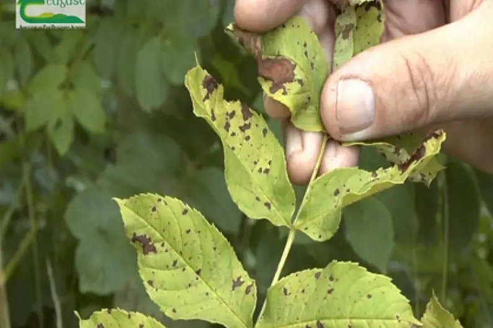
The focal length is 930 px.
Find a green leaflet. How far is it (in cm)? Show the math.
Pixel: (245, 151)
Edge pixels: (196, 67), (287, 226)
Size in pixels = √((287 - 196)² + (226 - 67)²) = 183 px
True size ≈ 5.4 cm
Depth = focal length × true size / size in pixels = 930 × 5.4 / 183 = 27.4 cm
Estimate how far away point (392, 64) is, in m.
0.313
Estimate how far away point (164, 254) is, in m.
0.261
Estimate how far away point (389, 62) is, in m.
0.312
